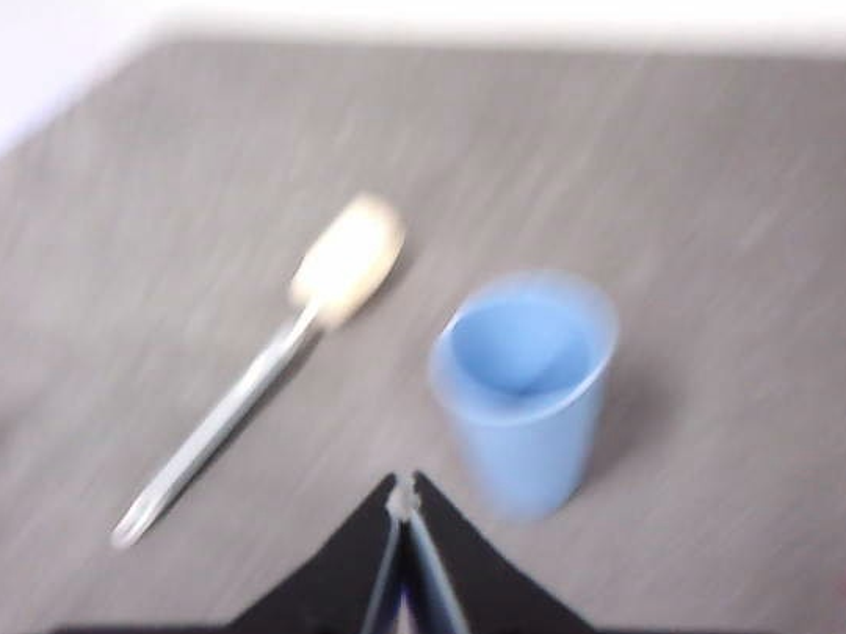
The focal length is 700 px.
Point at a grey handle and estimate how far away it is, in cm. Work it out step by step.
Position in the image: (296, 332)
Endpoints: (114, 546), (315, 310)
Apparent size = sqrt((315 - 114)^2 + (546 - 310)^2) = 310 px
True size: about 20.7 cm
Depth = focal length * true size / apparent size = 700 * 20.7 / 310 = 46.7 cm
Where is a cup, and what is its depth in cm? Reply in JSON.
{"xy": [520, 357], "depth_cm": 38.4}
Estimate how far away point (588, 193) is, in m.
0.584
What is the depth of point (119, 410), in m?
0.515
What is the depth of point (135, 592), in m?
0.413
